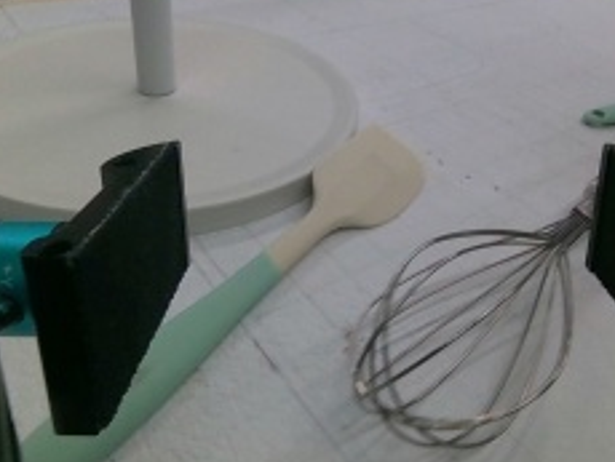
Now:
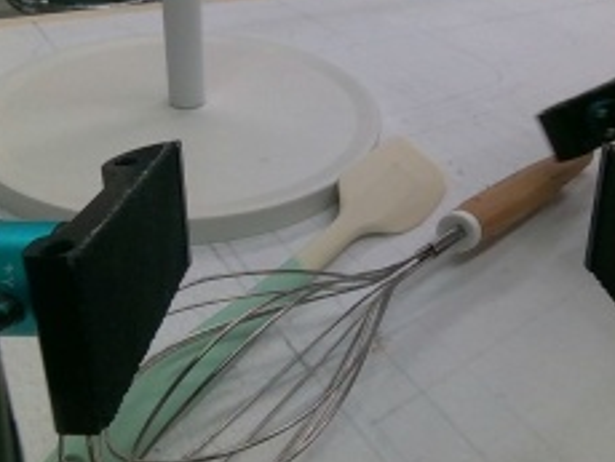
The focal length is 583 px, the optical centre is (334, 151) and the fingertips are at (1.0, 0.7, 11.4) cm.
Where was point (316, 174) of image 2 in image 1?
[290, 165]
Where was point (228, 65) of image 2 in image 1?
[202, 51]
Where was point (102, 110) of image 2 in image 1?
[68, 98]
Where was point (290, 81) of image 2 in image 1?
[265, 67]
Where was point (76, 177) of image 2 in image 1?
[38, 169]
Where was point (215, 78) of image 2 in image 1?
[187, 64]
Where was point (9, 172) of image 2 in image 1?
out of view
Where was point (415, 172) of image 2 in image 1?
[393, 162]
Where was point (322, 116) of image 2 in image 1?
[297, 103]
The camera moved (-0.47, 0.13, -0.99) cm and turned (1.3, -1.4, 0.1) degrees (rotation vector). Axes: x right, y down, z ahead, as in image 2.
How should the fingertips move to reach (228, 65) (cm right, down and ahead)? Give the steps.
Match in image 1: (202, 51)
Lens distortion: small
With the camera's turn undone = (202, 51) rotated by (-1.3, 1.4, -0.1) degrees = (217, 65)
Shift in x = 217 - 228 = -11 px
Pixels from centre = 217 - 334 = -117 px
Depth = (focal length * move right - pixels from centre * move ahead) / shift = (583 * (-0.47) - (-117) * (-0.99)) / (-11) = (-274.01 - 115.83) / (-11) = -389.84 / (-11) = 35.4 cm
Right of the camera = (x - centre x) * depth / focal length = (228 - 334) * 35.4 / 583 = -6.4 cm
Down from the camera = (y - centre y) * depth / focal length = (65 - 151) * 35.4 / 583 = -5.2 cm
Offset = (right, down, depth) - fingertips = (-6.4, -5.2, 35.4) - (1.0, 0.7, 11.4) = (-7.4, -5.9, 24.0) cm
Between the fingers? no
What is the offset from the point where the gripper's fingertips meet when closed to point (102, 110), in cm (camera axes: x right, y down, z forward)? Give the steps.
Match in image 1: (68, 98)
Lens distortion: small
With the camera's turn undone = (68, 98) rotated by (-1.3, 1.4, -0.1) degrees = (85, 112)
Shift in x = 85 - 102 = -17 px
Pixels from centre = 85 - 334 = -249 px
Depth = (focal length * move right - pixels from centre * move ahead) / shift = (583 * (-0.47) - (-249) * (-0.99)) / (-17) = (-274.01 - 246.51) / (-17) = -520.52 / (-17) = 30.6 cm
Right of the camera = (x - centre x) * depth / focal length = (102 - 334) * 30.6 / 583 = -12.2 cm
Down from the camera = (y - centre y) * depth / focal length = (110 - 151) * 30.6 / 583 = -2.2 cm
Offset = (right, down, depth) - fingertips = (-12.2, -2.2, 30.6) - (1.0, 0.7, 11.4) = (-13.2, -2.9, 19.2) cm
Between the fingers? no
